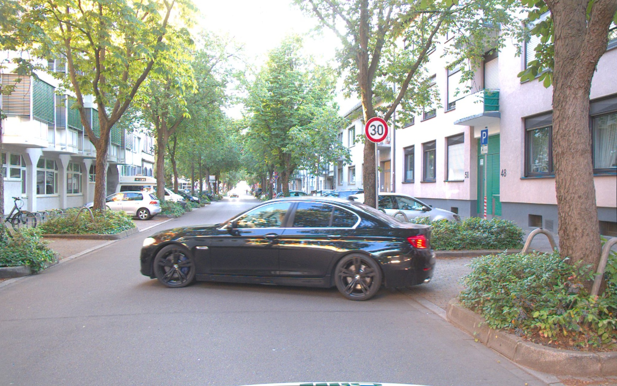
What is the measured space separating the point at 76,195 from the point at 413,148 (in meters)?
22.0

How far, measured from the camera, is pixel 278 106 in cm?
3541

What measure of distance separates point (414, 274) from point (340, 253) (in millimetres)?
1095

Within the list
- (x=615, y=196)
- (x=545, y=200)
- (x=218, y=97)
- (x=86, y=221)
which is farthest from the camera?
(x=218, y=97)

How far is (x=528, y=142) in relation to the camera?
17.1m

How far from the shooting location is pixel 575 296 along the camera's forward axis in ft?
15.7

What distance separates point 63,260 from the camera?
11876 millimetres

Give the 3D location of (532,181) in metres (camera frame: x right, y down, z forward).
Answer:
(6.99, -0.24, 16.53)

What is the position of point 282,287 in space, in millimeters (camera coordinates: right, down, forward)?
(-494, 1485, 8323)

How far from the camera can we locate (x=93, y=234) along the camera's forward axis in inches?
663

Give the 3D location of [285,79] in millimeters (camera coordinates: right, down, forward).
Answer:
(-1997, -7385, 36458)

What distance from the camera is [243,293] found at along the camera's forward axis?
25.6ft

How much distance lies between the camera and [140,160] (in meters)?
53.9

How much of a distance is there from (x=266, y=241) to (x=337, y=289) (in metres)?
1.37

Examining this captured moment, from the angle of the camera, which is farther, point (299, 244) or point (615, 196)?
point (615, 196)

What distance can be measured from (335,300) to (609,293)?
356 centimetres

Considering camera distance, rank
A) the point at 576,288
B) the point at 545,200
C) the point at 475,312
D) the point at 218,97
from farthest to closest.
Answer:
the point at 218,97 > the point at 545,200 > the point at 475,312 > the point at 576,288

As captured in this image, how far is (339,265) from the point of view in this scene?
303 inches

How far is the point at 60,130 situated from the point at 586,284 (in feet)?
93.8

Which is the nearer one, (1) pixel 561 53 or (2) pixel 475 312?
(1) pixel 561 53

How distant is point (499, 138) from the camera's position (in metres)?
19.1

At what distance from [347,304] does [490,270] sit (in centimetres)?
207

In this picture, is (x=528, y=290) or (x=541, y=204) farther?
(x=541, y=204)
